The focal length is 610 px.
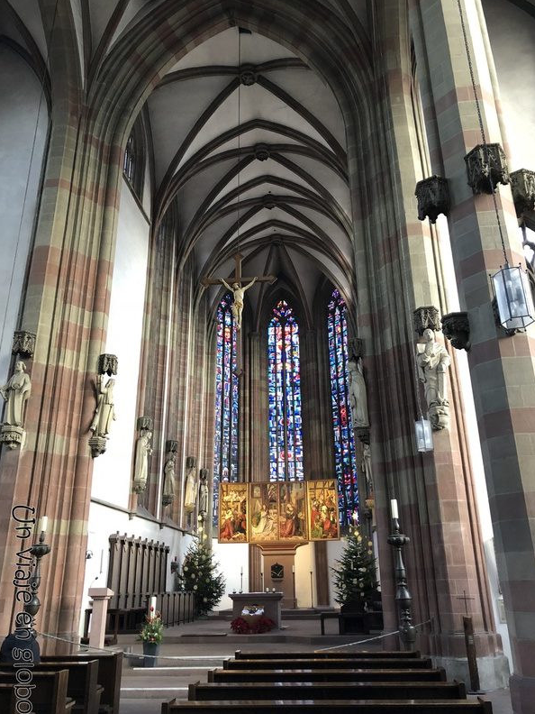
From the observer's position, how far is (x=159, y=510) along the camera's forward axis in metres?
20.7

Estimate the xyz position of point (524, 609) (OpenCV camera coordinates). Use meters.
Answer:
(2.27, 2.23, 5.42)

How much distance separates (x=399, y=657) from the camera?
6.76m

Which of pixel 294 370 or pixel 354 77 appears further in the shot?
pixel 294 370

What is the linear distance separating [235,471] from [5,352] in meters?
18.3

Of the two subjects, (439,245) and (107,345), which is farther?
(107,345)

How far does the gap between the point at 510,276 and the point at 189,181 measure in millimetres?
19160

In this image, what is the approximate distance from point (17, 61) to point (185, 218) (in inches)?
354

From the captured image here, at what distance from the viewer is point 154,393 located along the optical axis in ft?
69.7

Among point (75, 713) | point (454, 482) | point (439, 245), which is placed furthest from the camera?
point (439, 245)

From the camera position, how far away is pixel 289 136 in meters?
21.2

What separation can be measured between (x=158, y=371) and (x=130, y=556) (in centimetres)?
698

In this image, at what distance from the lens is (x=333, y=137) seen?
19771 millimetres

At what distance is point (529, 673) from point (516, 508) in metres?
1.37

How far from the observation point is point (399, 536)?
8.88 metres

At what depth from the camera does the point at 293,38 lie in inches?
629

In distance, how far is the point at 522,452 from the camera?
577 centimetres

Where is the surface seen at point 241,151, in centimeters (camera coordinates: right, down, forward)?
(-94, -749, 2241)

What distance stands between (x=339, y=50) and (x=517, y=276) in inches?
451

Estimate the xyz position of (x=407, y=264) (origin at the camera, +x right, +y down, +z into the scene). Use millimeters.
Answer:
(2609, -1720, 11427)

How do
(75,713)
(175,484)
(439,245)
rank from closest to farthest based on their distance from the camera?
(75,713)
(439,245)
(175,484)

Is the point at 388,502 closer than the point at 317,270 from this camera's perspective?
Yes

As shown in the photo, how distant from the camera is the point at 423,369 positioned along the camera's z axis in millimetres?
9930
